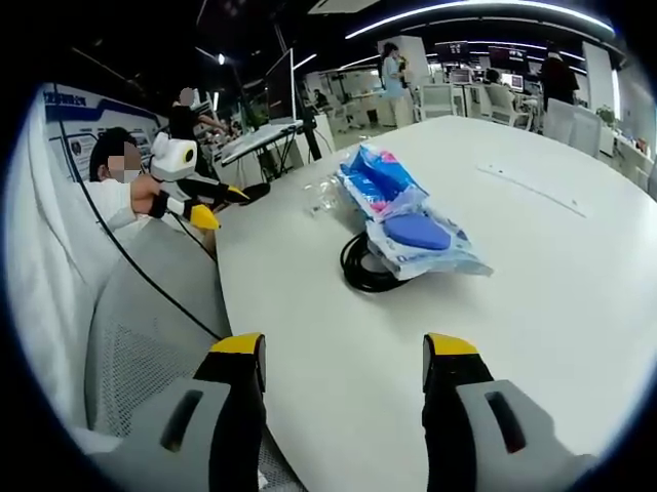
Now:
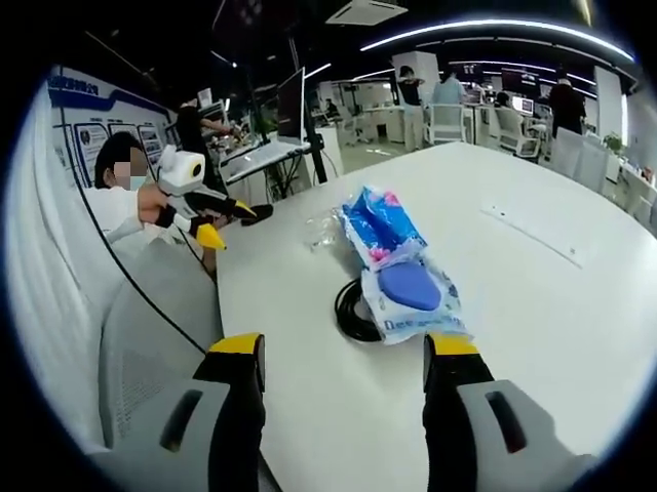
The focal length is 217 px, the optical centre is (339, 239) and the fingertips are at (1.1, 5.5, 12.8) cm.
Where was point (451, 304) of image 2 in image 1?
[461, 245]
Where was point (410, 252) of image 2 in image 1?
[412, 202]
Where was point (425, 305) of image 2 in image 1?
[435, 245]
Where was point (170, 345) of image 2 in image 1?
[169, 321]
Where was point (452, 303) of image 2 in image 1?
[462, 244]
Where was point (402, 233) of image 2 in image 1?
[403, 181]
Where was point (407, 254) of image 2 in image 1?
[409, 204]
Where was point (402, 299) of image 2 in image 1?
[411, 241]
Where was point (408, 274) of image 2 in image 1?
[413, 222]
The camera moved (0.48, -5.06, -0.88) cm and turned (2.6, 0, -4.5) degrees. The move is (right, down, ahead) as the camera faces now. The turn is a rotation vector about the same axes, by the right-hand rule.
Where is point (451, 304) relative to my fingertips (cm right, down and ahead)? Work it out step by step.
In image 1: (461, 245)
Lens distortion: too large to triangulate
Depth by eye ≈ 22.7 cm
Right of the camera ≈ 13.4 cm
Down from the camera ≈ 7.9 cm
Offset = (right, down, depth) - fingertips = (13.4, 7.9, 22.7) - (1.1, 5.5, 12.8) = (12.3, 2.4, 9.9) cm
Between the fingers? no
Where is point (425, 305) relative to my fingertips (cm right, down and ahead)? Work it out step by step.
In image 1: (435, 245)
Lens distortion: too large to triangulate
Depth by eye ≈ 22.2 cm
Right of the camera ≈ 9.6 cm
Down from the camera ≈ 7.5 cm
Offset = (right, down, depth) - fingertips = (9.6, 7.5, 22.2) - (1.1, 5.5, 12.8) = (8.5, 2.0, 9.4) cm
Between the fingers? no
